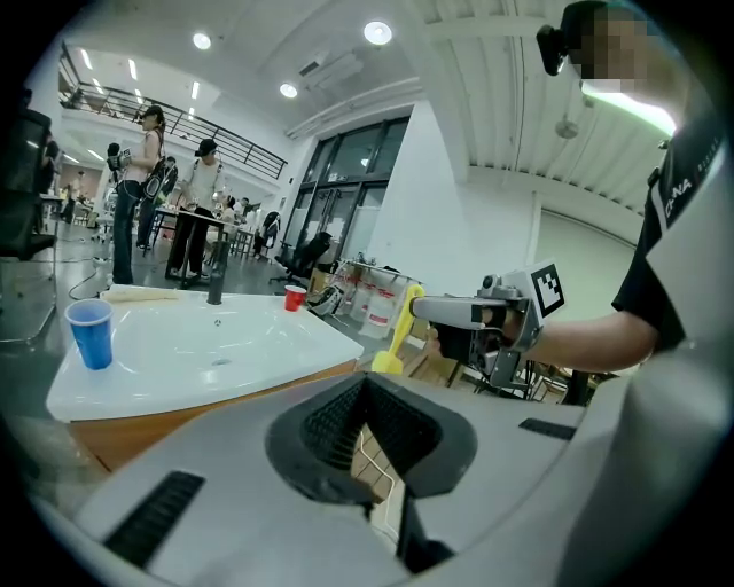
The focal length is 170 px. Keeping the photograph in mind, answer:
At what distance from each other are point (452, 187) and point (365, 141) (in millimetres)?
3085

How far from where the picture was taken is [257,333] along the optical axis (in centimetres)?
40.2

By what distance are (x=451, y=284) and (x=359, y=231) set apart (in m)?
2.277

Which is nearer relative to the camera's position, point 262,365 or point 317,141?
point 262,365

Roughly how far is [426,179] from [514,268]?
6.320 feet

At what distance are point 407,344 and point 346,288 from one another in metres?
1.148

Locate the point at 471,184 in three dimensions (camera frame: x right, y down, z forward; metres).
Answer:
(1.593, -1.583, 2.095)

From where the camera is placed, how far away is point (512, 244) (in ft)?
5.963

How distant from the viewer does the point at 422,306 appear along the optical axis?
18.9 centimetres

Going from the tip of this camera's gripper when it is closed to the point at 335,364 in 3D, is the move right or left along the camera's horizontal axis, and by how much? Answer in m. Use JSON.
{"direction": "left", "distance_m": 0.077}

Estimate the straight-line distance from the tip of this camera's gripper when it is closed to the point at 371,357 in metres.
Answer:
1.531

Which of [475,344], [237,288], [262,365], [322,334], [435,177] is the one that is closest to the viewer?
[475,344]

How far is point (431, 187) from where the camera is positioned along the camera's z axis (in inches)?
95.94

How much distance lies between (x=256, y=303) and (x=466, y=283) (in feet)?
7.754

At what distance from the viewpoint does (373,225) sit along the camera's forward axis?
136.73 inches

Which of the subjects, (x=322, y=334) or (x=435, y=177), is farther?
(x=435, y=177)

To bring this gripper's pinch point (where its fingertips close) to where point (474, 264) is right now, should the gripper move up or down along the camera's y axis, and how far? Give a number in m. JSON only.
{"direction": "up", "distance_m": 0.405}

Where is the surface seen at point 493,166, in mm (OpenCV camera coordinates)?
(1850, -1775, 1824)

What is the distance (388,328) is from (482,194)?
2.304 metres

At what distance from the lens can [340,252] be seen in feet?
12.666

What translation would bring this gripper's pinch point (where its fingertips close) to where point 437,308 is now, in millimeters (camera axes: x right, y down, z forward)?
(71, -33, 69)

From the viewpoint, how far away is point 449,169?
2.276 meters

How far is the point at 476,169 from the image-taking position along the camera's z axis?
2.013 m

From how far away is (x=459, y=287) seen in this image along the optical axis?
2.183 metres

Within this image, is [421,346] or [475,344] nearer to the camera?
[475,344]

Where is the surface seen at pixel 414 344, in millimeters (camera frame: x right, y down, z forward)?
(711, 770, 2350)

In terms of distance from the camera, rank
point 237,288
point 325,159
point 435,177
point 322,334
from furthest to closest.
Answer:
point 325,159 → point 435,177 → point 237,288 → point 322,334
